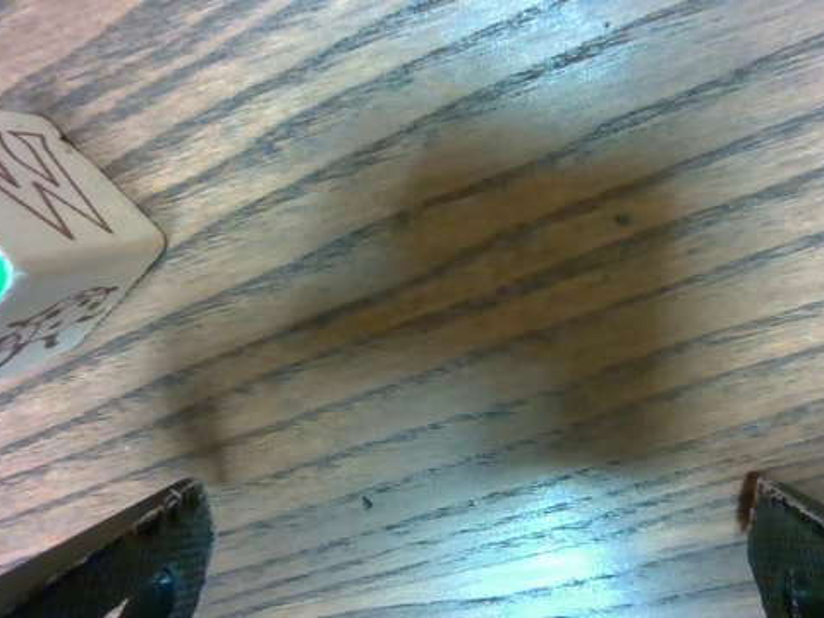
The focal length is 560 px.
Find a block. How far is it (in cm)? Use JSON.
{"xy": [45, 241], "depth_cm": 7.3}
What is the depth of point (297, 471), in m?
0.10
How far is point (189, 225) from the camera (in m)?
0.10
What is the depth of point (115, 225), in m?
0.09
